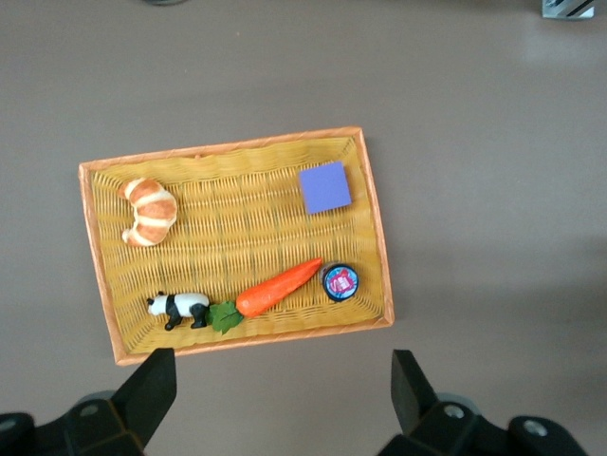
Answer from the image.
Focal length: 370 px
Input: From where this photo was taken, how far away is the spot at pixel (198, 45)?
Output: The camera is 56.3 centimeters from the spot at pixel (198, 45).
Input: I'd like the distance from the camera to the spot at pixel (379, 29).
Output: Roughly 57.1 centimeters.
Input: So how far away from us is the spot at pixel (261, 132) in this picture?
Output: Depth: 56.8 centimeters.
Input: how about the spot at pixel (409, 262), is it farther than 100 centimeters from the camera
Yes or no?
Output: no
